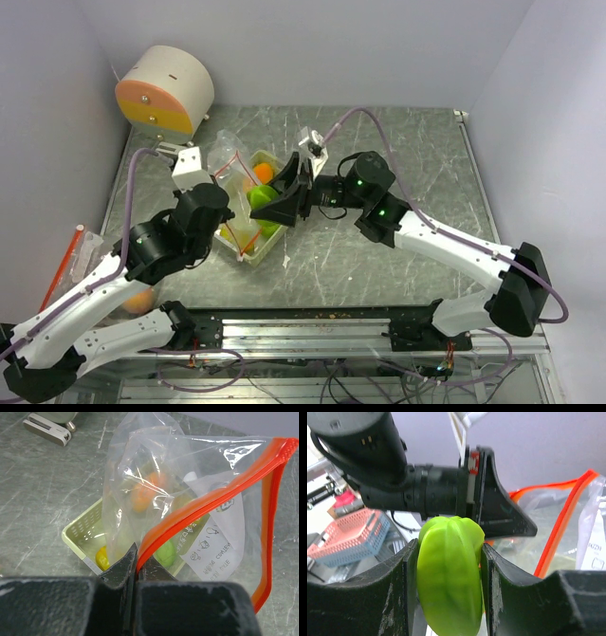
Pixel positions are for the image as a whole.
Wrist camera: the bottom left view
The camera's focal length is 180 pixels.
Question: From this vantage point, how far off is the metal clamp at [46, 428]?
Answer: 44.0 centimeters

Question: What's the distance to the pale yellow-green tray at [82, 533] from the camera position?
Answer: 39.9 centimeters

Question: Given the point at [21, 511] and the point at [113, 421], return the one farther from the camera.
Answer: The point at [113, 421]

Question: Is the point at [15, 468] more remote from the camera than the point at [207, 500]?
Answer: Yes

